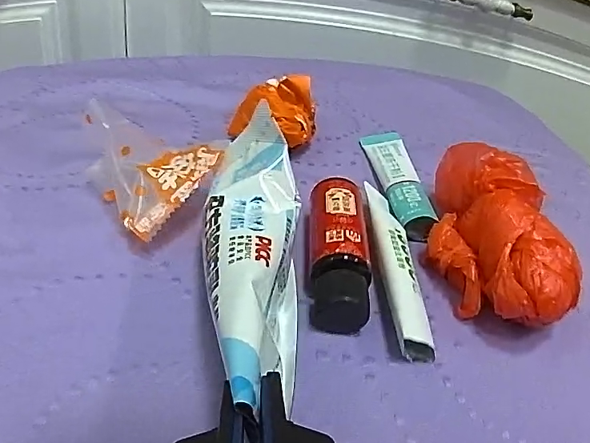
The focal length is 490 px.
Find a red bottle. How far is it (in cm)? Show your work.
Location: (336, 247)
Opposite edges: (308, 256), (369, 256)
Size in pixels = 369 - 308 = 61 px
Real size ≈ 2.3 cm
Distance from the camera = focal length · real size / size in pixels = 490 · 2.3 / 61 = 18.5 cm
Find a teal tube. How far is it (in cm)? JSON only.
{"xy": [395, 176], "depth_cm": 23.8}
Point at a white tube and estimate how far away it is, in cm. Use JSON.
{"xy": [399, 280], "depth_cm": 17.7}
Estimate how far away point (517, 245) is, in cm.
16.4
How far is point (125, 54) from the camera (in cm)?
51.5
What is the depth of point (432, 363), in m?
0.167
